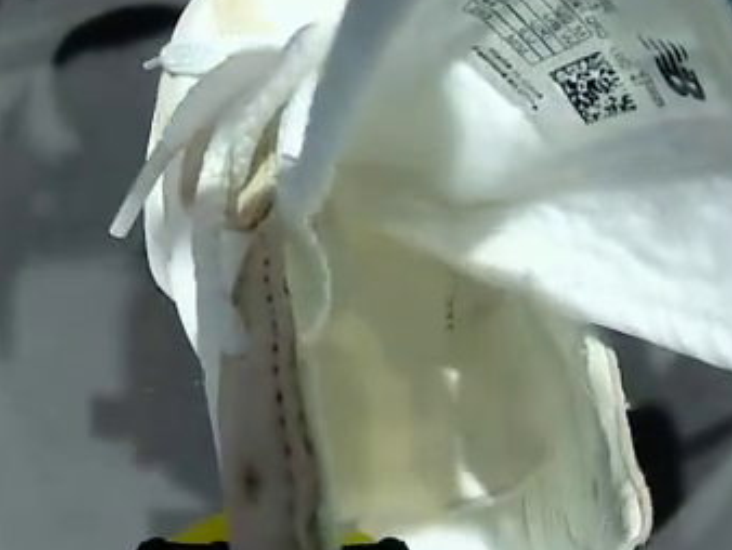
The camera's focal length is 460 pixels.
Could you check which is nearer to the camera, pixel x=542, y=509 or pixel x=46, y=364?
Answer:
Pixel x=46, y=364
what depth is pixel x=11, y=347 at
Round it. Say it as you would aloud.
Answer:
Fourteen centimetres
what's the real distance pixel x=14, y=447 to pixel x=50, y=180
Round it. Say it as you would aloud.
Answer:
Eleven centimetres
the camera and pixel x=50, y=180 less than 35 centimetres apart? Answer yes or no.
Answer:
Yes
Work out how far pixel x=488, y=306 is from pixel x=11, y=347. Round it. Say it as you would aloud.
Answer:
Nineteen centimetres
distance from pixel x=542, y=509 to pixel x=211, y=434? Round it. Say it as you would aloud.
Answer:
Fourteen centimetres
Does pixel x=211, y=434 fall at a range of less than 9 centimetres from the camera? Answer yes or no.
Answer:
No
